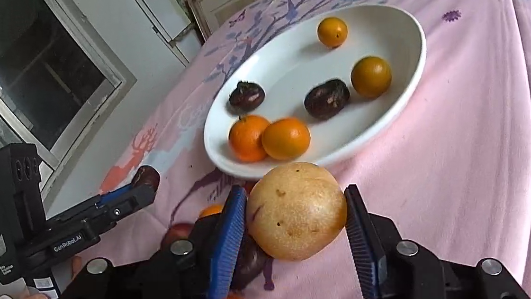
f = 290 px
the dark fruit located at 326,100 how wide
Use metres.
0.043 metres.
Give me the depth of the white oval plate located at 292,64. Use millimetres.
383 millimetres.
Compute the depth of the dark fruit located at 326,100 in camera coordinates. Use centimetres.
25.5 centimetres.
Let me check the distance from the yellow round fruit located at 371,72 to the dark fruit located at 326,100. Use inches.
1.8 inches.
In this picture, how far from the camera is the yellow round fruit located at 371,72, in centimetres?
23.9 centimetres.
